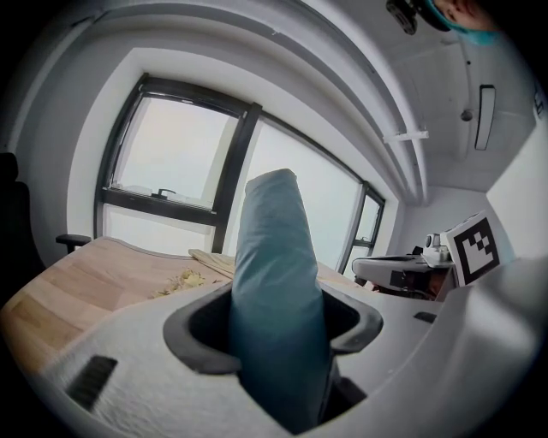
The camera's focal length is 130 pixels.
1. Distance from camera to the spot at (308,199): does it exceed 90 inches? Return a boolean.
false
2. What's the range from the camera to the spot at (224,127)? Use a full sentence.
From where the picture was taken, the spot at (224,127) is about 31.2 inches away.
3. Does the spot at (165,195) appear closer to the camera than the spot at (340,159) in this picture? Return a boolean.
true
